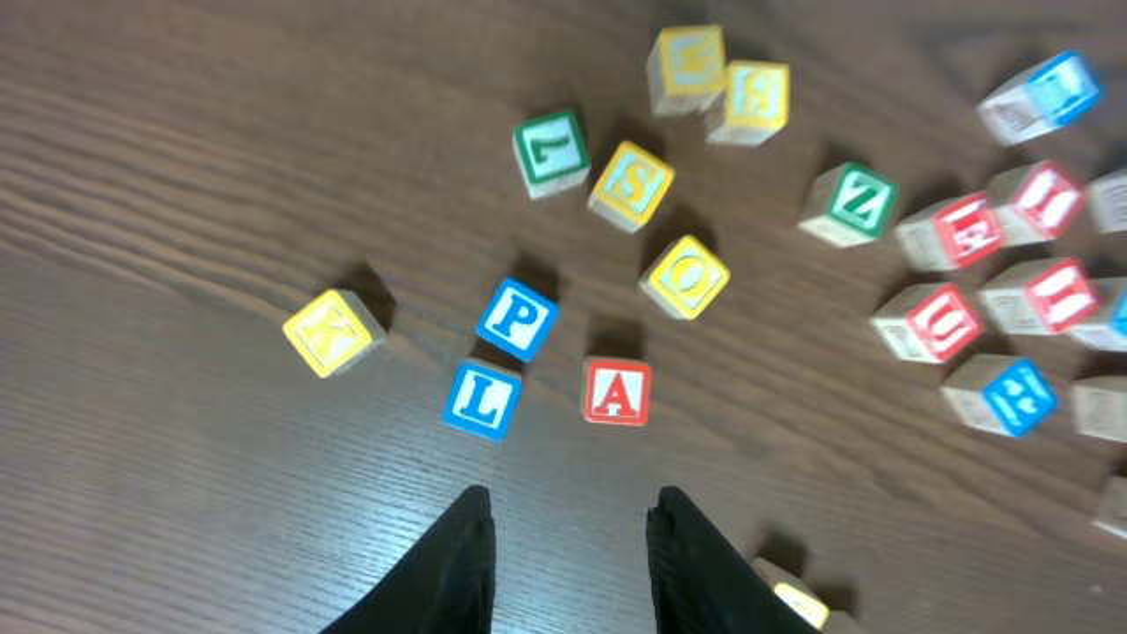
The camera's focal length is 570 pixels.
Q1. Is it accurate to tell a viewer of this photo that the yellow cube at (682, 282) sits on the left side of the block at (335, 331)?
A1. no

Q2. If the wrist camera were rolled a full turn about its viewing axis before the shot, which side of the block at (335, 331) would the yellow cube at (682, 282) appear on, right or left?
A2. right

